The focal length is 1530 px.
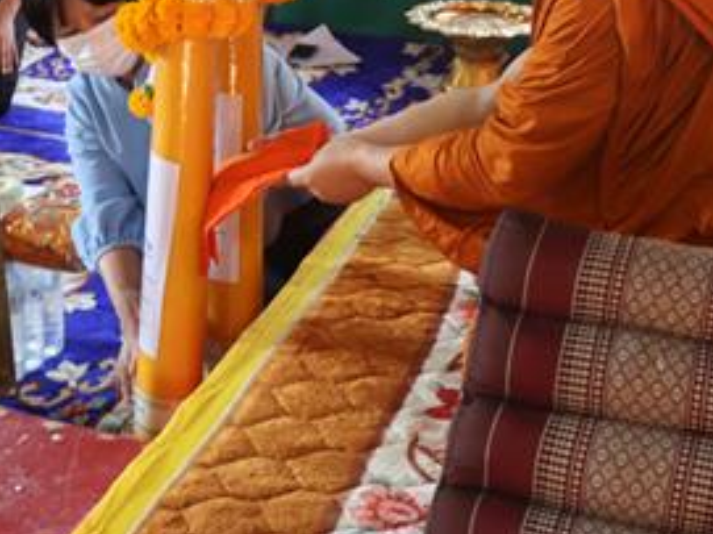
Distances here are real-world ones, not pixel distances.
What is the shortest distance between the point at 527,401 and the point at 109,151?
1.39 m

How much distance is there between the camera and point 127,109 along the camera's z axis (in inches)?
102

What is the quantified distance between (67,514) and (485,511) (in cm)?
75

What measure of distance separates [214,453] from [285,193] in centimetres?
92

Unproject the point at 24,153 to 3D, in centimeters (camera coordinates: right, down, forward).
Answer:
(-94, -32, 428)

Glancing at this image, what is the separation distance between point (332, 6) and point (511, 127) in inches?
154

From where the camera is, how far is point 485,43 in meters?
4.16

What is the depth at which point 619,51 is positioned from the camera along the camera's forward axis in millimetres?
1702

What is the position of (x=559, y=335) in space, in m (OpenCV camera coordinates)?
(0.17, 0.06, 1.35)

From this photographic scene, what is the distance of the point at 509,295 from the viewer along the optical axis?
1361mm

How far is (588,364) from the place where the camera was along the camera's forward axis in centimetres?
135

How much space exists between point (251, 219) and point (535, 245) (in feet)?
3.30

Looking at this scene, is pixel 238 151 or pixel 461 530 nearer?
pixel 461 530

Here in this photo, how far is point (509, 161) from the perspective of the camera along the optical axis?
1791 millimetres

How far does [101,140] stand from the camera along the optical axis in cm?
259

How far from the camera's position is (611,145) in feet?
5.91

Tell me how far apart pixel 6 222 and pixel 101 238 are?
525 millimetres

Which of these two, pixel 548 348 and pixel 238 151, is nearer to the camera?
pixel 548 348

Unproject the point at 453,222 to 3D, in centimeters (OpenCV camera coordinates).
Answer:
(12, -6, 195)

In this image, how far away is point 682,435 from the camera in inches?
52.6
